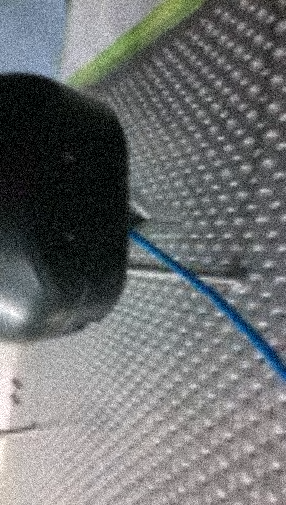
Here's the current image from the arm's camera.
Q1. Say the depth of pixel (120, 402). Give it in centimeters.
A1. 37.8 cm

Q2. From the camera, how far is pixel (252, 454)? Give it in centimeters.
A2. 23.4 cm

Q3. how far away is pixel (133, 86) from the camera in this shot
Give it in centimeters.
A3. 44.3 cm

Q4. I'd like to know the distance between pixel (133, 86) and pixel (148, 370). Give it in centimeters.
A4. 33.0 cm

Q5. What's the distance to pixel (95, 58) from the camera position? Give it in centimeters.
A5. 56.4 cm

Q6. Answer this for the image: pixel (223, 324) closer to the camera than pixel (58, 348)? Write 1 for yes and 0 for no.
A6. 1

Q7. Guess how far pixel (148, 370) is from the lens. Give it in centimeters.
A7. 34.2 cm

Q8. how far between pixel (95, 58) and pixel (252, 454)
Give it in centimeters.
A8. 56.2 cm

